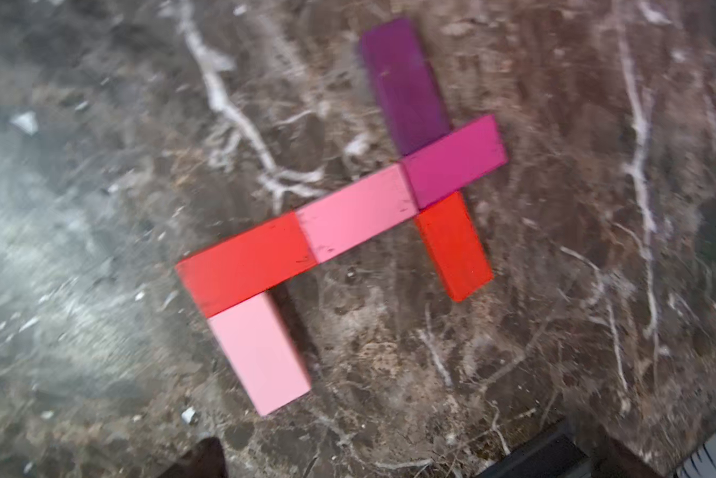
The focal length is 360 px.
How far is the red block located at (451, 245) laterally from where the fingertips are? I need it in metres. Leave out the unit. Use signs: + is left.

-0.026

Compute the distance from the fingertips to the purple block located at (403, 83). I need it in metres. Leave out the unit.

0.163

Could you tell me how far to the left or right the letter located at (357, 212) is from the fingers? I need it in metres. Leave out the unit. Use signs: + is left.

0.028

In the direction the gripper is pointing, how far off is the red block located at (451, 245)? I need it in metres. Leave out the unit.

0.133

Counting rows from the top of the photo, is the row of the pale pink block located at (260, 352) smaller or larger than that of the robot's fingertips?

smaller

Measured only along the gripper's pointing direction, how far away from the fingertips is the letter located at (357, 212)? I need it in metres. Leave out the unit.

0.120

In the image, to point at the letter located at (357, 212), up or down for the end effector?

up

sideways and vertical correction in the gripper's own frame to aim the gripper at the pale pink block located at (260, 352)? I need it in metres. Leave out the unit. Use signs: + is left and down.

[0.079, 0.046]

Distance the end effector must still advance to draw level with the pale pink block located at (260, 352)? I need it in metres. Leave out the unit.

0.086

